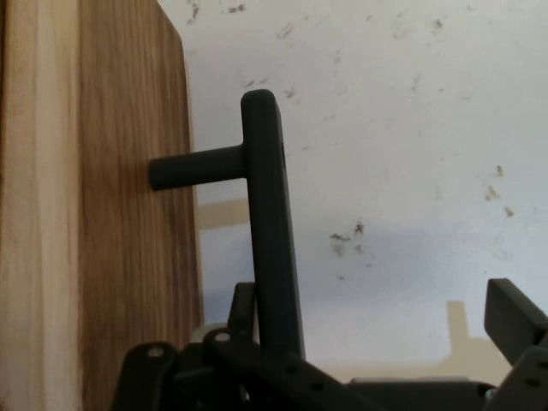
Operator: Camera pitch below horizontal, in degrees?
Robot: 71 deg
